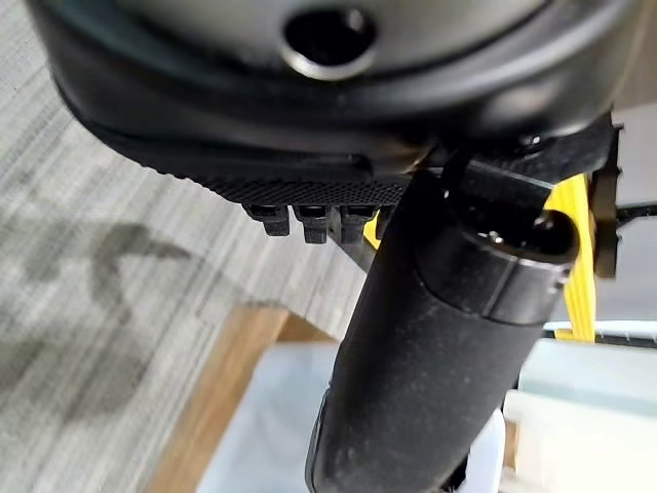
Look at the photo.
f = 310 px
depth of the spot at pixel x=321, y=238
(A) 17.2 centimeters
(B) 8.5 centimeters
A
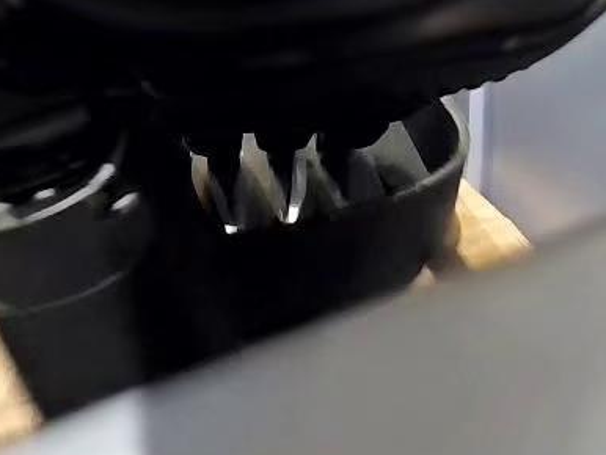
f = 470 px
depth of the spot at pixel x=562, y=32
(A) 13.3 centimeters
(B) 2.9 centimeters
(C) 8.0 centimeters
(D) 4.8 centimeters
C
